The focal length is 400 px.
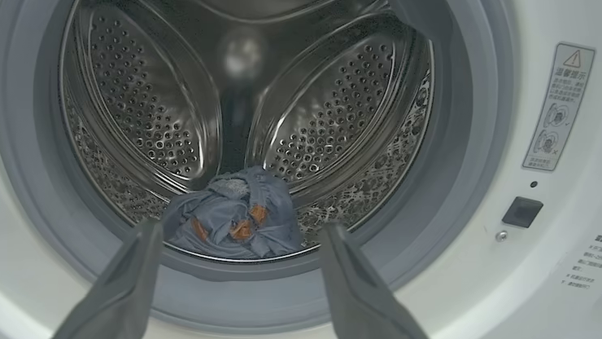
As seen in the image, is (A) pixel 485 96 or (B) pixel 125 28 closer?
(A) pixel 485 96

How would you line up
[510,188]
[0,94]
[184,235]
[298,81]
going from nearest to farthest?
1. [0,94]
2. [510,188]
3. [184,235]
4. [298,81]

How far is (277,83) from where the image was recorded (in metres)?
0.579

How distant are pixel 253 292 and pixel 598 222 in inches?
10.56

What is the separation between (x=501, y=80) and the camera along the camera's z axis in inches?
9.94

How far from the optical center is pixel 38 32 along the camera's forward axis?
205 millimetres

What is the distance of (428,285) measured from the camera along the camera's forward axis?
336 mm

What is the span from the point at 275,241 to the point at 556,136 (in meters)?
0.261

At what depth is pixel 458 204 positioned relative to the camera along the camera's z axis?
0.964 ft

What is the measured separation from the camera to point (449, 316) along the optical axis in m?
0.350

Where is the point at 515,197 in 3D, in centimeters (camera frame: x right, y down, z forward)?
(15.0, 2.0, 30.0)

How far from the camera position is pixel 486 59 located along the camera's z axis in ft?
0.799

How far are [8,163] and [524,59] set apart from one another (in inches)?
12.67

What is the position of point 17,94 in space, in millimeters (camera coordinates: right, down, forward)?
(-167, -45, 218)

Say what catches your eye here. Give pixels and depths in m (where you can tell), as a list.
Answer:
- drum [237, 27]
- clothes [233, 219]: 0.422 m

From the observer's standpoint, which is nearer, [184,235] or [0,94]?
[0,94]

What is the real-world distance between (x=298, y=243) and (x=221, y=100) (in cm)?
25.8

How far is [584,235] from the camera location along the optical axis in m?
0.301
